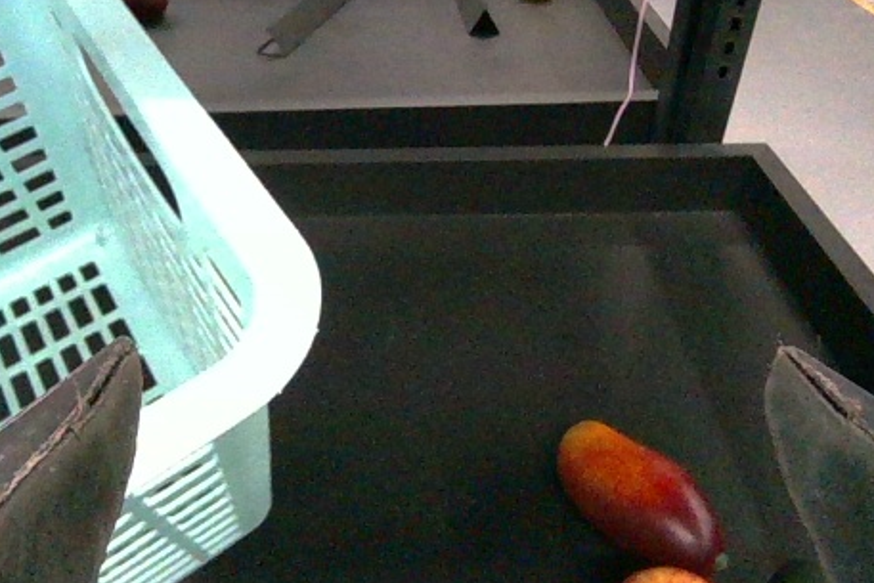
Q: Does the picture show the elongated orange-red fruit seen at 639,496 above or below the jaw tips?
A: The elongated orange-red fruit seen at 639,496 appears below the jaw tips in the picture.
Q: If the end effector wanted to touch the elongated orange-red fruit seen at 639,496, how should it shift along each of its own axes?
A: The TCP reaches the elongated orange-red fruit seen at 639,496 after a tool-frame translation of 5.8in to the right, 12.9in down and 9.5in forward.
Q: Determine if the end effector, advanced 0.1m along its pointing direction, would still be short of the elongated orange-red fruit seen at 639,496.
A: Yes
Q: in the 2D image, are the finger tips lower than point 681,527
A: No.
